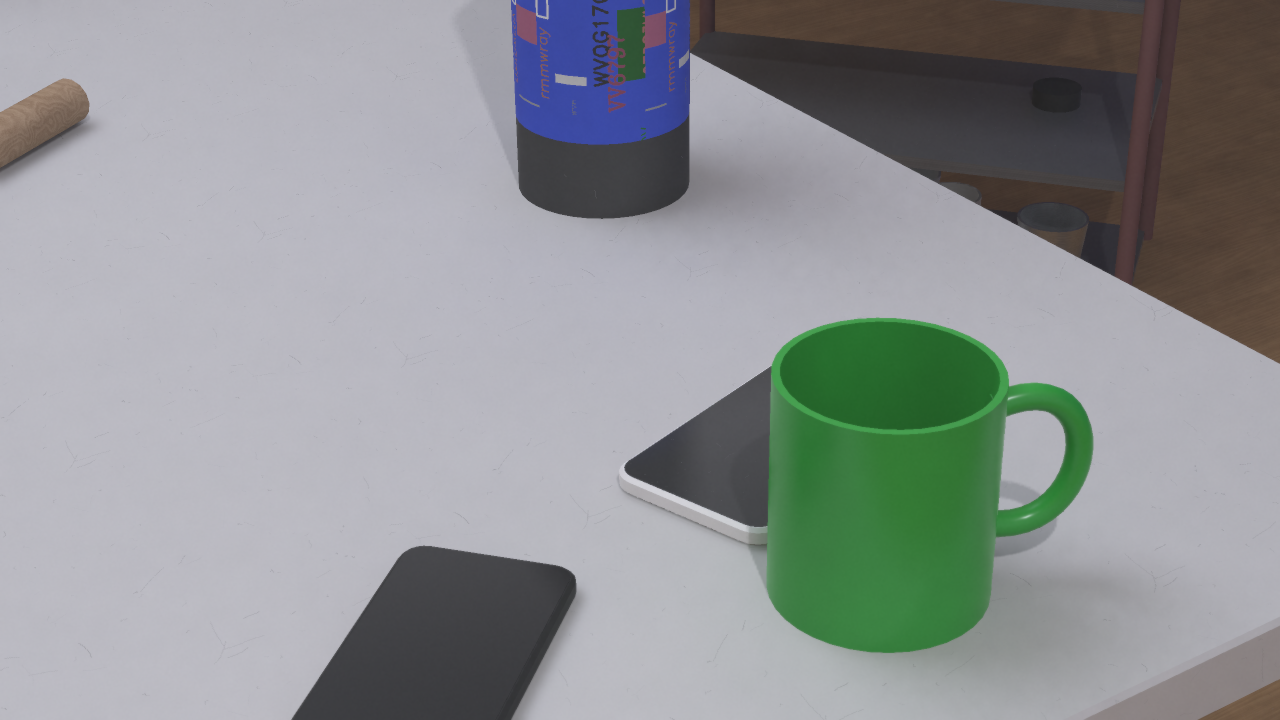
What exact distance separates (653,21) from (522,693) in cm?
40.4

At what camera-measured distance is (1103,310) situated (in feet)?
3.146

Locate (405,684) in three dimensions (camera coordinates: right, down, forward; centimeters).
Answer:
(-7.9, 10.9, 71.2)

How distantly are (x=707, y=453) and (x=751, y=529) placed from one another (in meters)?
0.055

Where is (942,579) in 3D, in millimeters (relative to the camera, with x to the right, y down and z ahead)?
(104, 76, 727)

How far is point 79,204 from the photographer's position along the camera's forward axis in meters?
1.070

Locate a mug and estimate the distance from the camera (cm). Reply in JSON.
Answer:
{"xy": [898, 498], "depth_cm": 70.6}

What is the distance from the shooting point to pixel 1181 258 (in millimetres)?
2584

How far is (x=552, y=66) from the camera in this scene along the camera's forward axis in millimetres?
1017

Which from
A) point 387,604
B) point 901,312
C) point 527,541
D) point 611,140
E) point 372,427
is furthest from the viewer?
point 611,140

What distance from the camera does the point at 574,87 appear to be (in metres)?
1.017

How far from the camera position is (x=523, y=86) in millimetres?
1038

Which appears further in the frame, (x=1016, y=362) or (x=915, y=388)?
(x=1016, y=362)

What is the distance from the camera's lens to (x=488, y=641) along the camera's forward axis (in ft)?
2.403

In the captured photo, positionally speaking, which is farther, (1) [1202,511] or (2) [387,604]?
(1) [1202,511]

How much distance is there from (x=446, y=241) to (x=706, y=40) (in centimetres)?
167.2

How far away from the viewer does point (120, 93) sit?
120.1cm

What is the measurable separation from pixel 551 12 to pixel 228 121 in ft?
0.810
